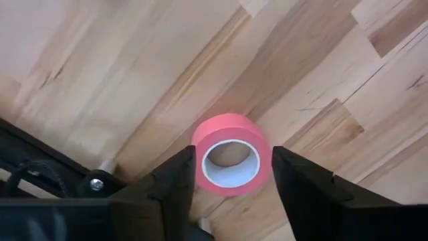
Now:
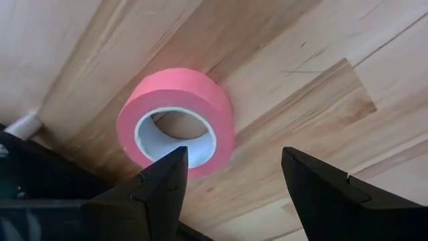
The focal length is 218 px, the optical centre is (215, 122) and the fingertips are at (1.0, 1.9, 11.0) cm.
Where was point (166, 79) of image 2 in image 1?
[219, 122]
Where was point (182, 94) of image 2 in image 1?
[233, 129]
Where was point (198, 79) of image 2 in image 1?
[242, 120]
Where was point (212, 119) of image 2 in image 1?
[258, 145]
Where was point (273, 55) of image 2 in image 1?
[289, 100]
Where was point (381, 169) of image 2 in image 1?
[377, 176]
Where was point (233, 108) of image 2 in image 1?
[266, 138]
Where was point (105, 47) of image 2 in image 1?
[177, 103]
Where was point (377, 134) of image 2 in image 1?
[368, 148]
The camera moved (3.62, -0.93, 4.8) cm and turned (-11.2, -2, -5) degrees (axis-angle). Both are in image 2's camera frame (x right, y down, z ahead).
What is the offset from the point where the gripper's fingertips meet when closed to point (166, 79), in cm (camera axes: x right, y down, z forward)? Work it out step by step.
Same point in image 1: (219, 122)
Lens distortion: small
Without the rotation = (219, 122) rotated by (11.2, 2, 5) degrees = (229, 80)
Parallax in x = 229 - 166 = 63 px
Pixels from centre = 229 - 215 = 14 px
Depth = (focal length * move right - pixels from centre * move ahead) / parallax = (218 * 3.62 - 14 * 4.8) / 63 = (789.16 - 67.2) / 63 = 721.96 / 63 = 11.5 cm
Right of the camera = (x - centre x) * depth / focal length = (166 - 215) * 11.5 / 218 = -2.6 cm
Down from the camera = (y - centre y) * depth / focal length = (79 - 122) * 11.5 / 218 = -2.3 cm
Offset = (right, down, depth) - fingertips = (-2.6, -2.3, 11.5) - (1.0, 1.9, 11.0) = (-3.6, -4.2, 0.5) cm
If I closed now, would that point be between the fingertips? no
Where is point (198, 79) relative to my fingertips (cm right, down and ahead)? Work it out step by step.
Same point in image 1: (242, 120)
Lens distortion: small
Without the rotation = (242, 120) rotated by (11.2, 2, 5) degrees = (252, 79)
Parallax in x = 252 - 198 = 54 px
Pixels from centre = 252 - 215 = 37 px
Depth = (focal length * move right - pixels from centre * move ahead) / parallax = (218 * 3.62 - 37 * 4.8) / 54 = (789.16 - 177.6) / 54 = 611.56 / 54 = 11.3 cm
Right of the camera = (x - centre x) * depth / focal length = (198 - 215) * 11.3 / 218 = -0.9 cm
Down from the camera = (y - centre y) * depth / focal length = (79 - 122) * 11.3 / 218 = -2.2 cm
Offset = (right, down, depth) - fingertips = (-0.9, -2.2, 11.3) - (1.0, 1.9, 11.0) = (-1.9, -4.1, 0.3) cm
If I closed now, would that point be between the fingertips? no
